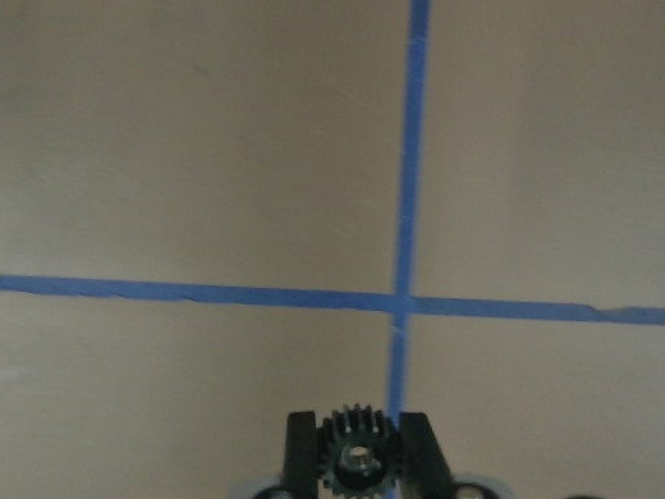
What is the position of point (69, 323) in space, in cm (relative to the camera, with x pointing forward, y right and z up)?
(31.5, -14.0, -3.9)

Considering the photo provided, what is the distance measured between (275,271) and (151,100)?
10.8 cm

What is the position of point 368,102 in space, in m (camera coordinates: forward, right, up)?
(0.302, 0.018, 0.075)

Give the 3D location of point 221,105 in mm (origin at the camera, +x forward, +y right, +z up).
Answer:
(297, -56, 73)

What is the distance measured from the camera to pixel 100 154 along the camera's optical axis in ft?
0.975

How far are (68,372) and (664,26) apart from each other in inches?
14.23

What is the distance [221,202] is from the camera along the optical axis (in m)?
0.307

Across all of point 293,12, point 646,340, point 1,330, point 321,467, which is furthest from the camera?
point 646,340

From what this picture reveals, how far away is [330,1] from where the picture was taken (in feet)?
0.951

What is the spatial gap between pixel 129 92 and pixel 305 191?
100 mm

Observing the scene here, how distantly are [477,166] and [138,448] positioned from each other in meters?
0.242

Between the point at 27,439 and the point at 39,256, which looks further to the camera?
the point at 27,439

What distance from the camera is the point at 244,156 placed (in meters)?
0.303

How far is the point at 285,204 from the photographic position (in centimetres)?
31.0

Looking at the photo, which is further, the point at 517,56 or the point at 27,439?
the point at 27,439

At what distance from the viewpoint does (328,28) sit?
0.960 feet

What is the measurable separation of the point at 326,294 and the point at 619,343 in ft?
0.550

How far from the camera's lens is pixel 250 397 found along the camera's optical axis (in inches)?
13.03

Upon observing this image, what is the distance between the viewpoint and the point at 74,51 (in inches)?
11.26

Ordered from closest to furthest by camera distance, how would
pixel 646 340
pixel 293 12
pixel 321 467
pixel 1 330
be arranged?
1. pixel 321 467
2. pixel 293 12
3. pixel 1 330
4. pixel 646 340

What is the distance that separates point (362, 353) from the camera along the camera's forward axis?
330 mm

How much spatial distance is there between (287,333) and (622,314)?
186 millimetres
